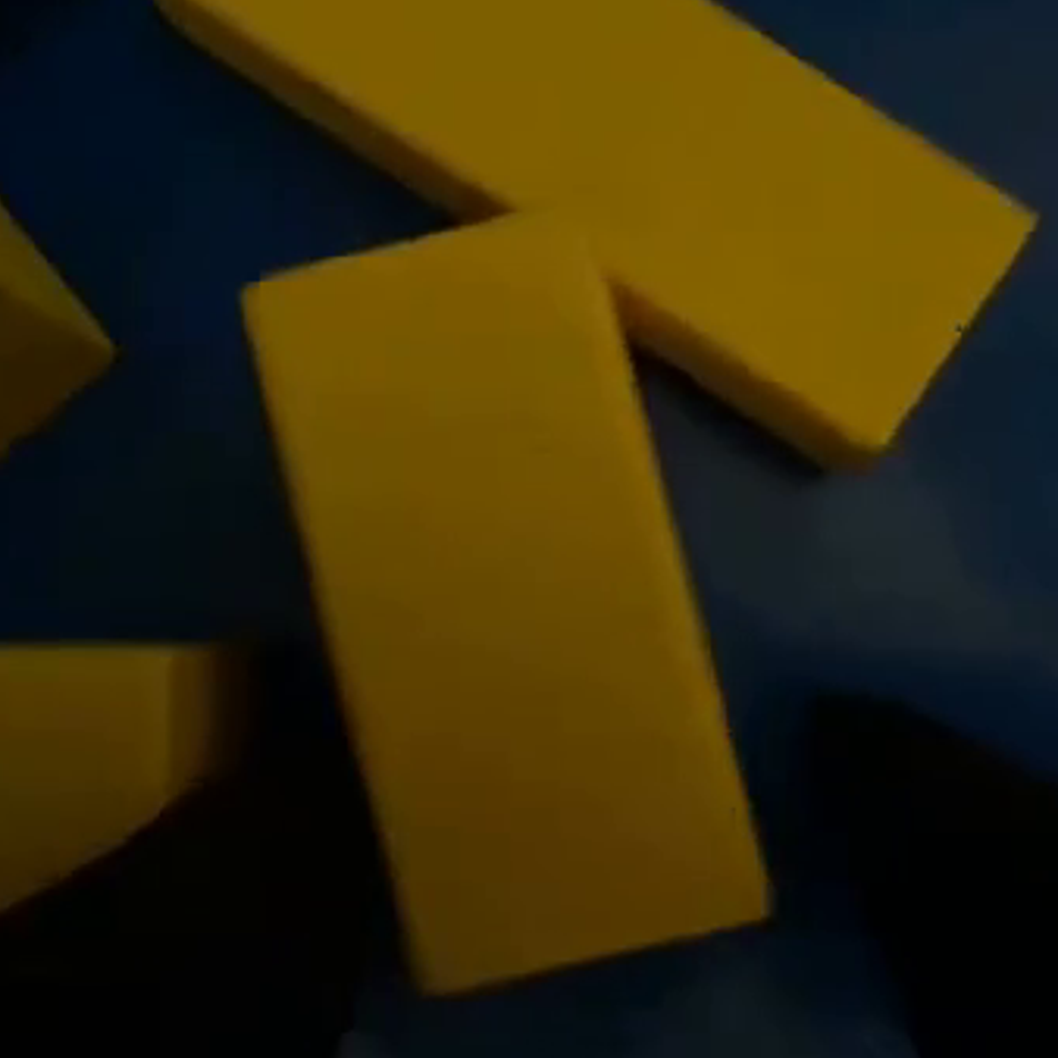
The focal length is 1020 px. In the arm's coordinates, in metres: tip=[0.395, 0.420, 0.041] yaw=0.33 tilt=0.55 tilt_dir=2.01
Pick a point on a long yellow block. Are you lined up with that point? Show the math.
Long yellow block: at (4, 752)
Where the gripper would land: (611, 731)
Error right in the image ≈ -0.047 m
Error up in the image ≈ -0.002 m
Image right, in the arm's axes = (cos(yaw), sin(yaw)) = (cos(0.33), sin(0.33)) = (0.946, 0.324)
Image up, in the arm's axes = (-sin(yaw), cos(yaw)) = (-0.324, 0.946)
Move = error right * image right + error up * image up = -0.047 * (0.946, 0.324) + (-0.002) * (-0.324, 0.946) = (-0.044, -0.017) m
New position = tip + move = (0.395, 0.420) + (-0.044, -0.017) = (0.351, 0.403) m
Length of the move = sqrt((-0.044)^2 + (-0.017)^2) = 0.047 m
Lined up (within 0.02 m)? 0.047 >= 0.02, so no
